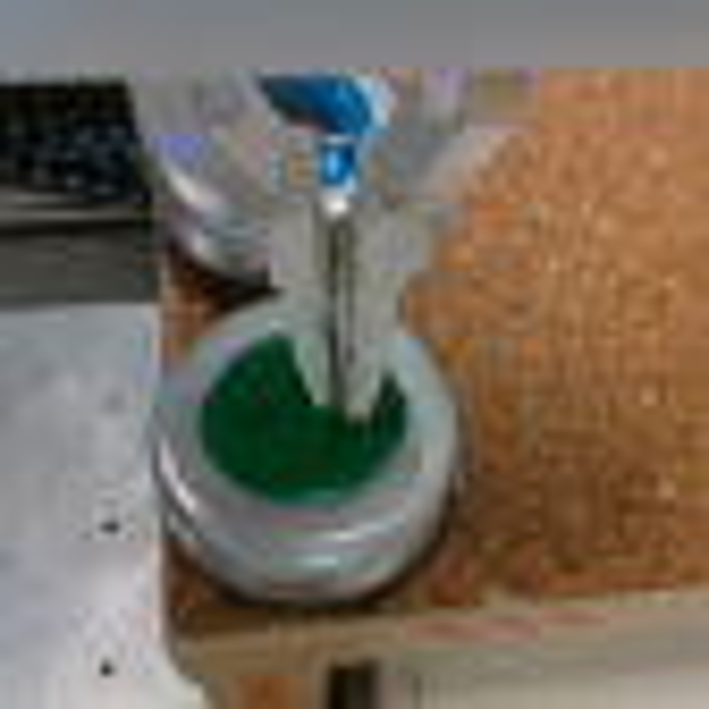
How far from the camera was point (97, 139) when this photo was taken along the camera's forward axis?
1859 mm

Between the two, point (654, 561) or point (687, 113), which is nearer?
point (654, 561)

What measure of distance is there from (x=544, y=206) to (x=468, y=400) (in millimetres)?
71

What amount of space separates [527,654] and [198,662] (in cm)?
13.7

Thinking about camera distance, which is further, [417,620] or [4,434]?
[4,434]

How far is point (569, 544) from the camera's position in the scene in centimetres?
21.6

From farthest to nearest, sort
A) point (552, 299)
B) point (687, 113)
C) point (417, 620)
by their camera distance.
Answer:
point (687, 113), point (552, 299), point (417, 620)

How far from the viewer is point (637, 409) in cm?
23.5

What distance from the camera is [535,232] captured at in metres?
0.263

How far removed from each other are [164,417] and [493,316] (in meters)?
0.100

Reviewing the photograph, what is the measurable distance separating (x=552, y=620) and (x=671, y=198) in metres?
0.132

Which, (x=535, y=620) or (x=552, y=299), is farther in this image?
(x=552, y=299)

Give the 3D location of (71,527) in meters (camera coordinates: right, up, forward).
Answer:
(-0.219, -0.129, 0.672)

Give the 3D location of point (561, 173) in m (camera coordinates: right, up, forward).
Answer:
(0.061, 0.056, 0.274)

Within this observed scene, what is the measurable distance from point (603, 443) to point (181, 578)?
111 millimetres

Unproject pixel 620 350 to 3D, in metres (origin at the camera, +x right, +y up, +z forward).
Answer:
(0.070, 0.002, 0.244)

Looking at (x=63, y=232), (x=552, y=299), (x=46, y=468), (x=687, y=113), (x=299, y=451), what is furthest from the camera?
(x=63, y=232)

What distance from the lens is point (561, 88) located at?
292 millimetres

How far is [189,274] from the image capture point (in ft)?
0.819

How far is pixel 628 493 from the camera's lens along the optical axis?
8.78 inches

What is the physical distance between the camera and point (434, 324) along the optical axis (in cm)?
24.6

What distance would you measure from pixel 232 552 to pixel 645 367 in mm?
125

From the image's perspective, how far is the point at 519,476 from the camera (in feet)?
0.736
